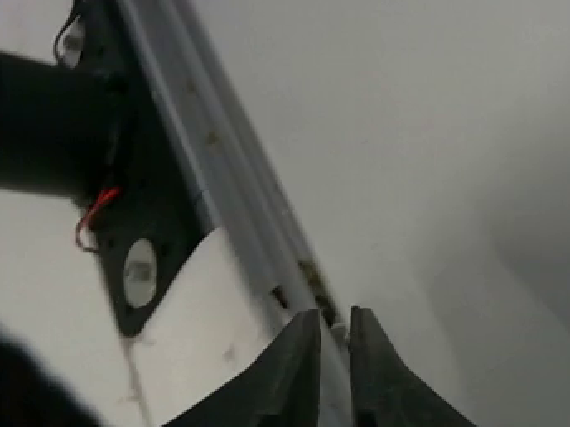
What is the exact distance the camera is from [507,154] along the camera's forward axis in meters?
0.154

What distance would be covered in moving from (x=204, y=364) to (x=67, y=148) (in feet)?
0.390

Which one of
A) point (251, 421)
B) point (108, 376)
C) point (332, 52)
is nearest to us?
point (251, 421)

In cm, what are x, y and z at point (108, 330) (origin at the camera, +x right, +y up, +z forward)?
(-9.0, -6.1, 34.7)

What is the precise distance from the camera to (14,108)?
28.6 cm

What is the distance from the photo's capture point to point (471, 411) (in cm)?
15.3

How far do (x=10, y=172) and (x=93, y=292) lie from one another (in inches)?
3.80

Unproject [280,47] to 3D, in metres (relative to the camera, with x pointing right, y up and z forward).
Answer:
(-0.001, 0.059, 0.239)

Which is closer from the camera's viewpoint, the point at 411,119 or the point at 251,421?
the point at 251,421

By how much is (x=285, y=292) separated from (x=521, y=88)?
0.105 m

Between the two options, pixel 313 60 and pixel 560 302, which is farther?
pixel 313 60

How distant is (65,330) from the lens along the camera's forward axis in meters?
0.397

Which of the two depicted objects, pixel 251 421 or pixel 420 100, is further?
pixel 420 100

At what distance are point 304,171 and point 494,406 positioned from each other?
10.2 cm

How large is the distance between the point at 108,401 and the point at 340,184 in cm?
20.2

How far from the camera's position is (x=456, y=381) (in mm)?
158

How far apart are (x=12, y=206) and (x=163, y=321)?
0.279 meters

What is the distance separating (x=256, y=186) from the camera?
0.795ft

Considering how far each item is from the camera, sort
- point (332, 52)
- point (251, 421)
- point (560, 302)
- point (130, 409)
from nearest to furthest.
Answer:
point (251, 421)
point (560, 302)
point (332, 52)
point (130, 409)

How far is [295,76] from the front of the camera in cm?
22.9

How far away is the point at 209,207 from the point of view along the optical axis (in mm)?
263

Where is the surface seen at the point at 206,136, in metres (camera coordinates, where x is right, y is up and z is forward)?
(-0.031, 0.031, 0.275)

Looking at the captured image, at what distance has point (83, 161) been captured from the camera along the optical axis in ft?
1.012
